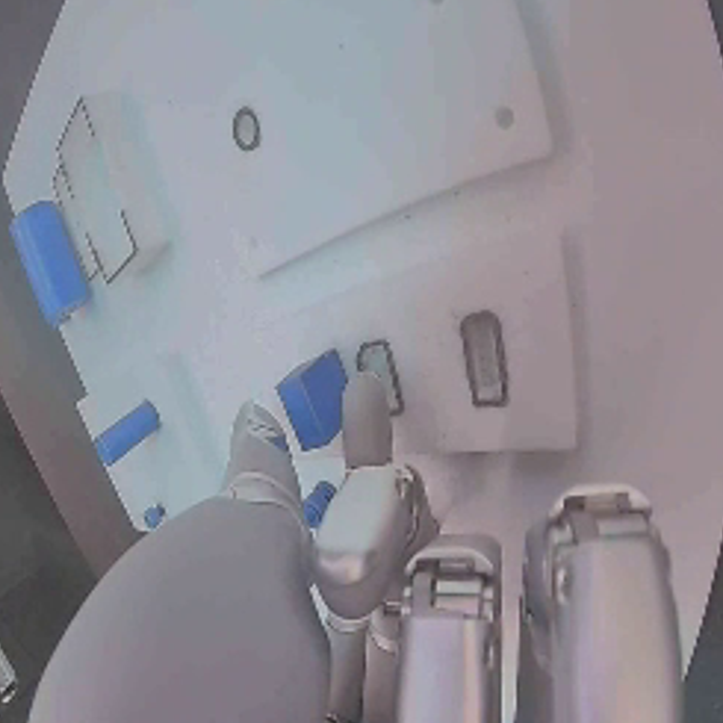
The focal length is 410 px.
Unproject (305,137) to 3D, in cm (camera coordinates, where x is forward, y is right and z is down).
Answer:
(12.5, -1.6, -5.8)

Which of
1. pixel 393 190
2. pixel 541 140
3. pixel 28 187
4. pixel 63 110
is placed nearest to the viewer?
pixel 541 140

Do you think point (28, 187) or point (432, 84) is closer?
point (432, 84)

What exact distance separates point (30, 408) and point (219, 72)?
1.504 ft

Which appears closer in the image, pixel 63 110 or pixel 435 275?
pixel 435 275

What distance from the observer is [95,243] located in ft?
0.580

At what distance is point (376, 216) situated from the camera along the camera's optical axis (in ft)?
0.404

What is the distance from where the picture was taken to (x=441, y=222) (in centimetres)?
12.1

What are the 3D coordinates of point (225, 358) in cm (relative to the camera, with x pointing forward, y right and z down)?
(18.3, -6.3, -0.3)

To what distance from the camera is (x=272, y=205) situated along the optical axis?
0.139 m

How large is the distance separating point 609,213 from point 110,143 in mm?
188

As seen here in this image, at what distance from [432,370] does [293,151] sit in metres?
0.072

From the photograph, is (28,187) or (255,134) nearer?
(255,134)

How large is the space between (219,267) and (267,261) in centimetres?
3.2

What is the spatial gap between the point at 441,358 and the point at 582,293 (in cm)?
4.5

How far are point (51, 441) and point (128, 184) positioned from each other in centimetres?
37.2

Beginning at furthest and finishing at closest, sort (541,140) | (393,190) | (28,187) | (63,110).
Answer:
(28,187), (63,110), (393,190), (541,140)

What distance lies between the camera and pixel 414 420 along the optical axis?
0.458 feet

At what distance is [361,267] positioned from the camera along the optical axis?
0.449 ft

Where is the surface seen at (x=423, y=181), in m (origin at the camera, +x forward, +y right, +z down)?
(0.113, 0.018, -0.041)

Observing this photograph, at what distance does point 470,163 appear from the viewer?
10.6 cm

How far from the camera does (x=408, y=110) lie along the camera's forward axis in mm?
109

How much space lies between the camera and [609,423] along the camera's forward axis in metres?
0.112
